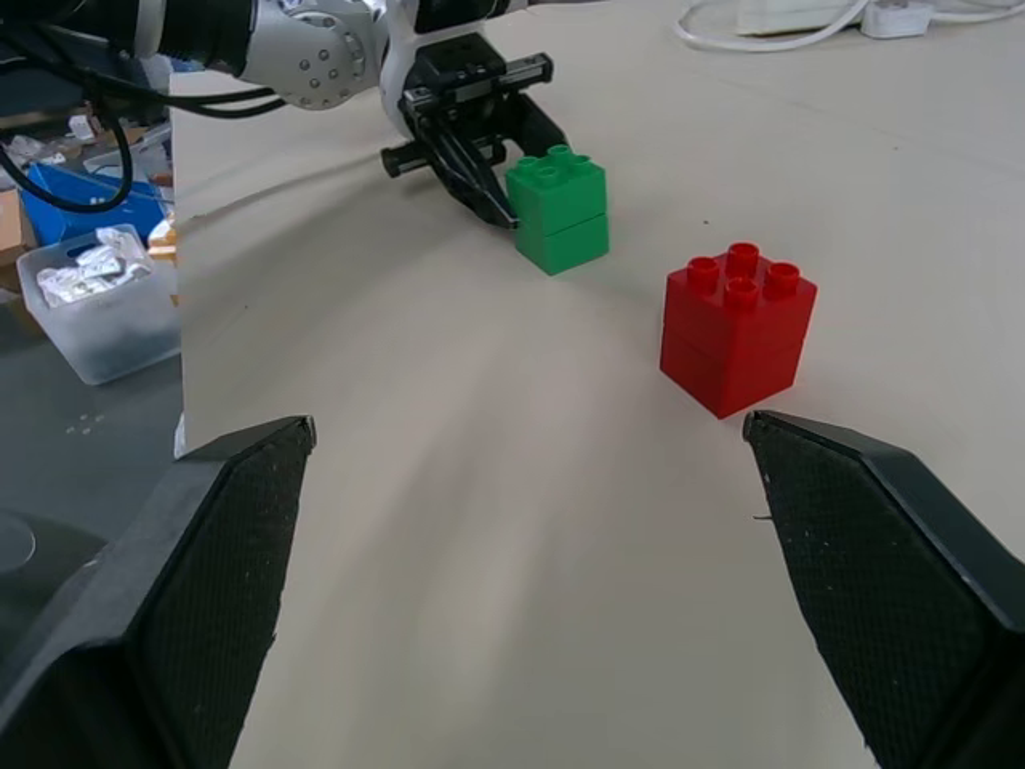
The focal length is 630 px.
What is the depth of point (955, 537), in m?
0.063
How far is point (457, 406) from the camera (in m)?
0.210
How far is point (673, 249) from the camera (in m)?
0.278
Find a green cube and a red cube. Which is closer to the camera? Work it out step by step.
Green cube: pixel (556, 252), depth ~ 26.7 cm
Red cube: pixel (739, 308), depth ~ 17.6 cm
Comparison: 17.6 < 26.7
Answer: red cube
